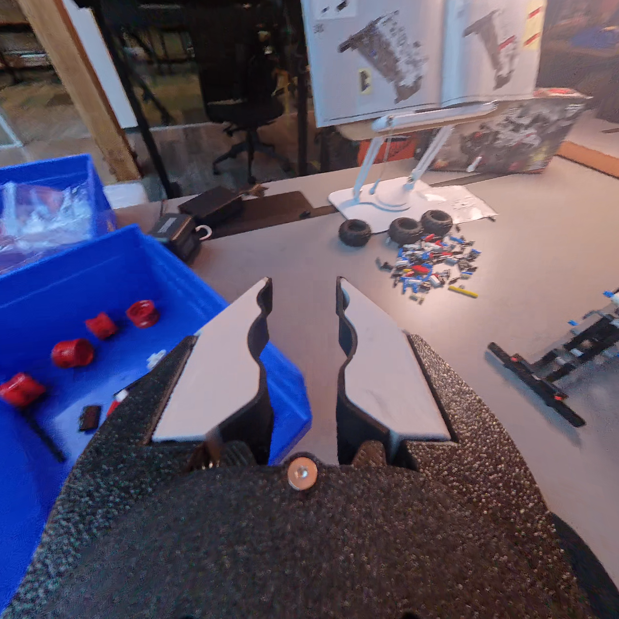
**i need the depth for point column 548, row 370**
0.291 meters

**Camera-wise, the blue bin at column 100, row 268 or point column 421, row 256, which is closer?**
the blue bin at column 100, row 268

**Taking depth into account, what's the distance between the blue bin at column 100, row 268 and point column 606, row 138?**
1.140 meters

